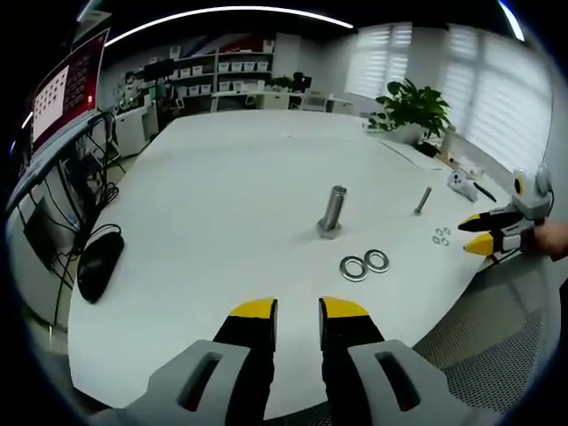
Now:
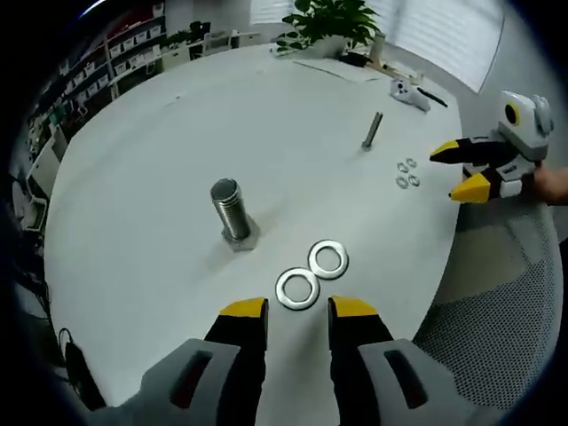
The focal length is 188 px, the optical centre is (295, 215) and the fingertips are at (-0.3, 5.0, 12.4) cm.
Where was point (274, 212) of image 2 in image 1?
[350, 226]
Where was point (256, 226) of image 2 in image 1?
[340, 226]
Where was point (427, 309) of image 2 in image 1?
[429, 329]
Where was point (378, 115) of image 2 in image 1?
[428, 189]
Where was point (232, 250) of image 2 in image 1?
[319, 235]
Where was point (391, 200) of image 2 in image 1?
[426, 248]
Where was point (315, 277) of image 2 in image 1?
[366, 267]
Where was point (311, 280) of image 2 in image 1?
[364, 267]
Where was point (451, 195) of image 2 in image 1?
[465, 248]
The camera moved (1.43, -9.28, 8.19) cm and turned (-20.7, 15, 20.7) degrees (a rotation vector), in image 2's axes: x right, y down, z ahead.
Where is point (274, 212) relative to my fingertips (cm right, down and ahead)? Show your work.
Match in image 1: (350, 226)
Lens distortion: small
Without the rotation = (350, 226) rotated by (20.7, -15, -20.7) degrees = (289, 146)
Parallax in y = 146 − 212 = -66 px
Pixels from centre = 146 − 215 = -69 px
Depth = (focal length × move down − pixels from centre × move ahead) / parallax = (188 × (-9.28) − (-69) × 8.19) / (-66) = (-1744.64 − (-565.11)) / (-66) = -1179.53 / (-66) = 17.9 cm
Right of the camera = (x − centre x) × depth / focal length = (274 − 295) × 17.9 / 188 = -2.0 cm
Down from the camera = (y − centre y) × depth / focal length = (212 − 215) × 17.9 / 188 = -0.3 cm
From the fingertips = (right, down, depth) − fingertips = (-2.0, -0.3, 17.9) − (-0.3, 5.0, 12.4) = (-1.7, -5.3, 5.5) cm
Is that point where the fingertips would close? no
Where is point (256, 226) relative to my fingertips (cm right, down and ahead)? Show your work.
Match in image 1: (340, 226)
Lens distortion: small
Without the rotation = (340, 226) rotated by (20.7, -15, -20.7) degrees = (280, 150)
Parallax in y = 150 − 226 = -76 px
Pixels from centre = 150 − 215 = -65 px
Depth = (focal length × move down − pixels from centre × move ahead) / parallax = (188 × (-9.28) − (-65) × 8.19) / (-76) = (-1744.64 − (-532.35)) / (-76) = -1212.29 / (-76) = 16.0 cm
Right of the camera = (x − centre x) × depth / focal length = (256 − 295) × 16.0 / 188 = -3.3 cm
Down from the camera = (y − centre y) × depth / focal length = (226 − 215) × 16.0 / 188 = 0.9 cm
From the fingertips = (right, down, depth) − fingertips = (-3.3, 0.9, 16.0) − (-0.3, 5.0, 12.4) = (-3.0, -4.1, 3.6) cm
Is that point where the fingertips would close? no
